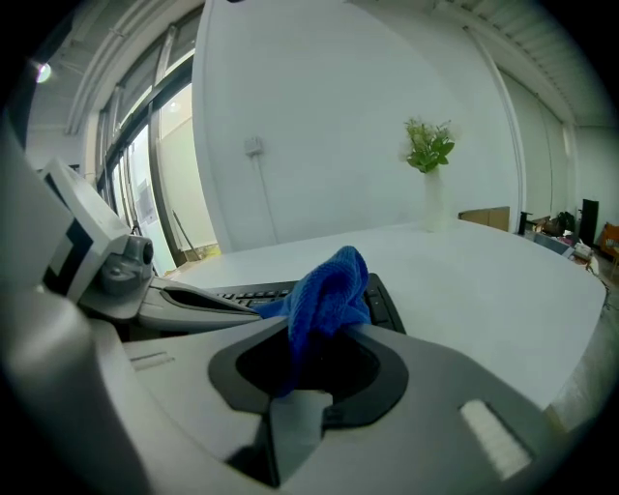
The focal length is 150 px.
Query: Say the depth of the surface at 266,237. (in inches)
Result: 30.5
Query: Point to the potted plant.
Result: 428,145
